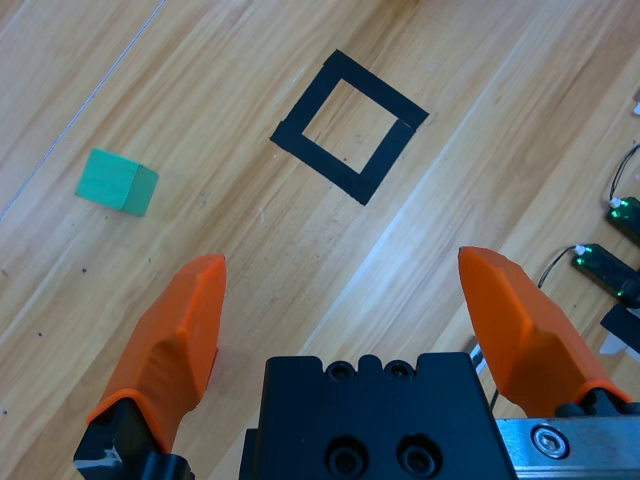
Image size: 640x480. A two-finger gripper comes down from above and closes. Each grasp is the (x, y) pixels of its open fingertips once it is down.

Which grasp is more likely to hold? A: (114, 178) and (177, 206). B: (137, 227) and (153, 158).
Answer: B

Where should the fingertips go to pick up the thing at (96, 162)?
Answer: [[114, 237], [138, 136]]

